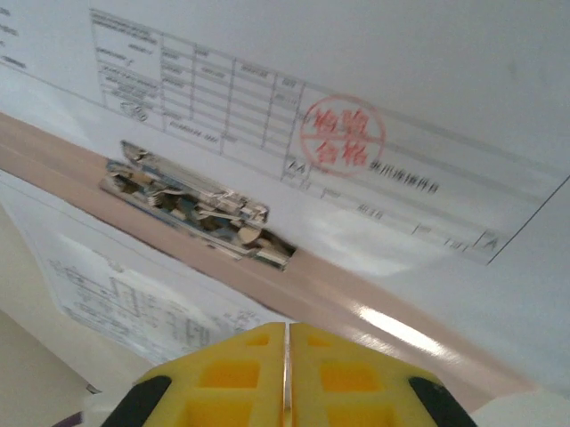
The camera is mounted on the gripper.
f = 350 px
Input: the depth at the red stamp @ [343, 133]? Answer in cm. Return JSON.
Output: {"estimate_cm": 10.2}
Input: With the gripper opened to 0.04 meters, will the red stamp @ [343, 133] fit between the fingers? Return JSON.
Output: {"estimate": true}
